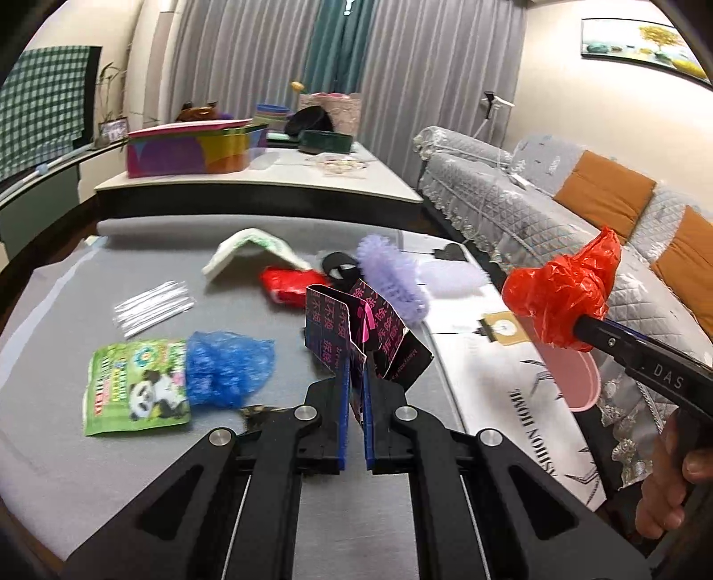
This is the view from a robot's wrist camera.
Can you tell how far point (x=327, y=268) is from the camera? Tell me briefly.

It's about 31.8 centimetres away.

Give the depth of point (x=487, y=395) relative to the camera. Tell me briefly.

Roughly 23.8 centimetres from the viewpoint.

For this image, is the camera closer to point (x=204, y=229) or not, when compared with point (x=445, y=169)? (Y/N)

Y.

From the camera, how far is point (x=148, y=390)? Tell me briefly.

It's roughly 15.9 centimetres from the lens.

